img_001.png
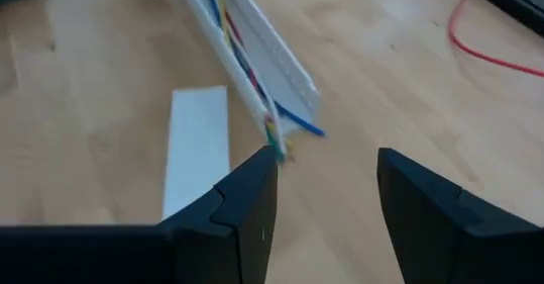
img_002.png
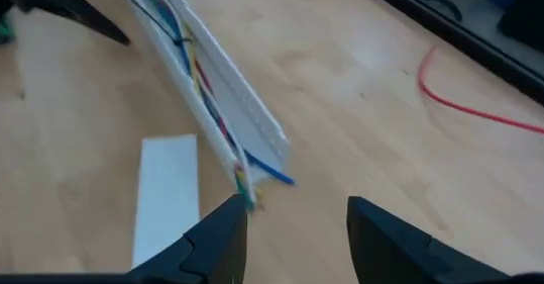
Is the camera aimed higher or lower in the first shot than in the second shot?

lower

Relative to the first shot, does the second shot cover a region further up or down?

up

